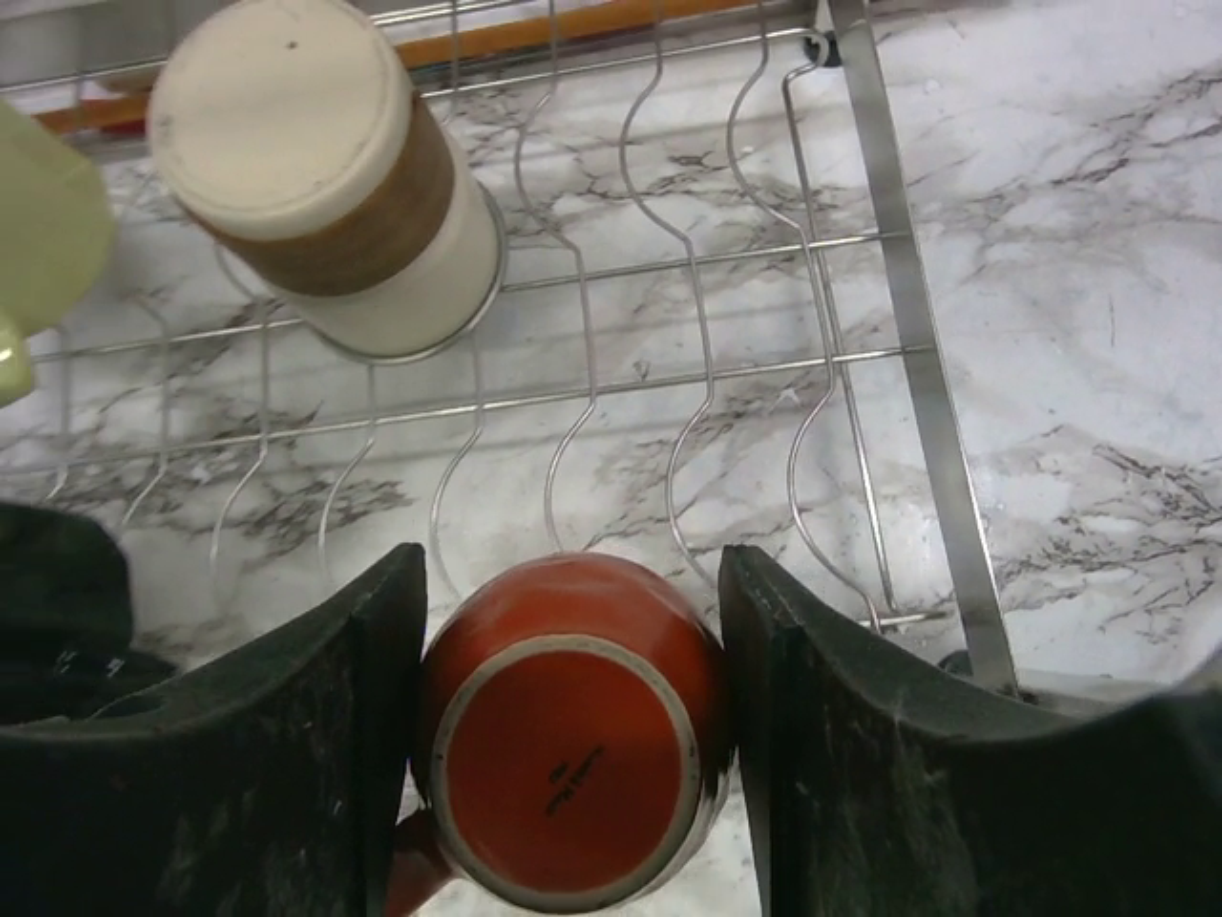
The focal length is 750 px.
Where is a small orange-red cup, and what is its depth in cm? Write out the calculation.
Location: (575, 746)
Edge pixels: (419, 735), (730, 735)
Size in the image = 730 - 419 = 311 px
True size ~ 4.6 cm
Distance = focal length * true size / size in the image = 750 * 4.6 / 311 = 11.1 cm
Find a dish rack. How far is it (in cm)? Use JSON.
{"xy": [787, 46], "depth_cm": 31.7}
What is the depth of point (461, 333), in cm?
25.2
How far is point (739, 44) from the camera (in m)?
0.319
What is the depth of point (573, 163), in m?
0.316
